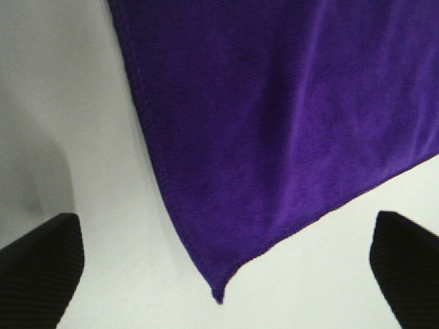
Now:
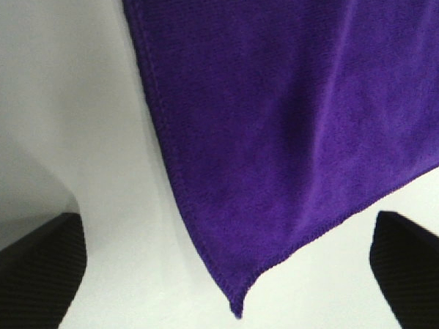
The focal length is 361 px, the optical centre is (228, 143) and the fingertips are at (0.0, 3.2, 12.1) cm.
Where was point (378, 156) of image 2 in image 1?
[350, 157]
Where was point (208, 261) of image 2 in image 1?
[191, 250]
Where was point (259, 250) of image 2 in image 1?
[239, 243]
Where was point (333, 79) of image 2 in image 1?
[304, 86]
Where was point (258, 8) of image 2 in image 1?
[233, 22]
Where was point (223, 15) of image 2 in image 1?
[201, 28]
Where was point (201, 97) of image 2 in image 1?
[183, 100]
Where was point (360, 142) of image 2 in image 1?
[333, 144]
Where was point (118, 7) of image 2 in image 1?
[108, 20]
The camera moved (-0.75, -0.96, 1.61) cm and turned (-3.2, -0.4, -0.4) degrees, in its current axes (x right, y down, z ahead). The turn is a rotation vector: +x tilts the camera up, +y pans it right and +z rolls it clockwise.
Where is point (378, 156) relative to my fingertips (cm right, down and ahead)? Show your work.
In image 1: (350, 157)
Lens distortion: small
Corrected for the turn = (350, 157) rotated by (3.2, 0.4, 0.4) degrees = (353, 138)
Shift in x = 353 − 378 = -25 px
Pixels from centre = 353 − 228 = 125 px
Depth = (focal length × move right − pixels from centre × move ahead) ÷ shift = (361 × (-0.75) − 125 × 1.61) ÷ (-25) = (-270.75 − 201.25) ÷ (-25) = -472 ÷ (-25) = 18.9 cm
Right of the camera = (x − centre x) × depth ÷ focal length = (378 − 228) × 18.9 ÷ 361 = 7.9 cm
Down from the camera = (y − centre y) × depth ÷ focal length = (156 − 143) × 18.9 ÷ 361 = 0.7 cm
Offset = (right, down, depth) − fingertips = (7.9, 0.7, 18.9) − (0.0, 3.2, 12.1) = (7.9, -2.5, 6.8) cm
Between the fingers? no
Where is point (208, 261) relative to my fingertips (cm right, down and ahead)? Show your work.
In image 1: (191, 250)
Lens distortion: small
Corrected for the turn = (191, 250) rotated by (3.2, 0.4, 0.4) degrees = (193, 228)
Shift in y = 228 − 261 = -33 px
Pixels from centre = 228 − 143 = 85 px
Depth = (focal length × move down − pixels from centre × move ahead) ÷ shift = (361 × (-0.96) − 85 × 1.61) ÷ (-33) = (-346.56 − 136.85) ÷ (-33) = -483.41 ÷ (-33) = 14.6 cm
Right of the camera = (x − centre x) × depth ÷ focal length = (208 − 228) × 14.6 ÷ 361 = -0.8 cm
Down from the camera = (y − centre y) × depth ÷ focal length = (261 − 143) × 14.6 ÷ 361 = 4.8 cm
Offset = (right, down, depth) − fingertips = (-0.8, 4.8, 14.6) − (0.0, 3.2, 12.1) = (-0.8, 1.6, 2.5) cm
Between the fingers? no
